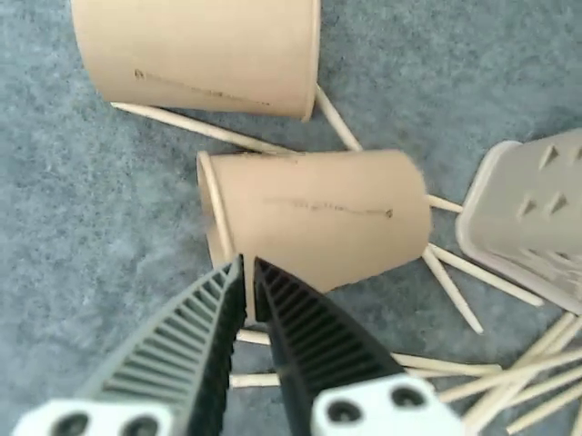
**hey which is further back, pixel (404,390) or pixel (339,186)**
Pixel (339,186) lies farther out.

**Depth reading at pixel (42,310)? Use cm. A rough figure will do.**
19 cm or so.

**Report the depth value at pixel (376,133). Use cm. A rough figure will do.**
23 cm.

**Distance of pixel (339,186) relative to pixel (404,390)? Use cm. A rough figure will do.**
About 10 cm, straight-line.

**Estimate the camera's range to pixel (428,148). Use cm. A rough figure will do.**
About 23 cm from the camera.

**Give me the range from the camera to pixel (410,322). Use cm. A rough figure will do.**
Pixel (410,322) sits about 23 cm away.

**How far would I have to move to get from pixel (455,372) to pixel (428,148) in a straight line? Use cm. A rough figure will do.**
It comes to 13 cm.

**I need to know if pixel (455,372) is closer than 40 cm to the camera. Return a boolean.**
true

